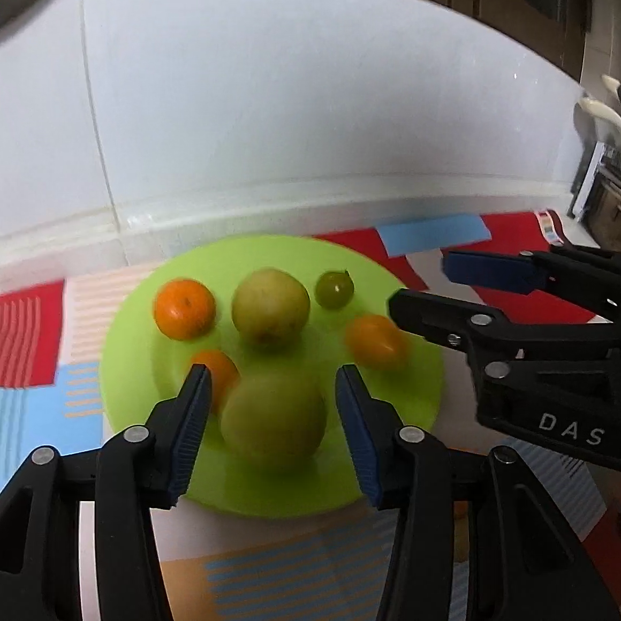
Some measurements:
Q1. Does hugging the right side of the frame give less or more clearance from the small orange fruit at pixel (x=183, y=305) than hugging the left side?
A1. More

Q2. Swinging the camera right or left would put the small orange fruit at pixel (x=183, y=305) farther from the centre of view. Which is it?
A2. Right

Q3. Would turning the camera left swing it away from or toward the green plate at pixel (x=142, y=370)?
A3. Toward

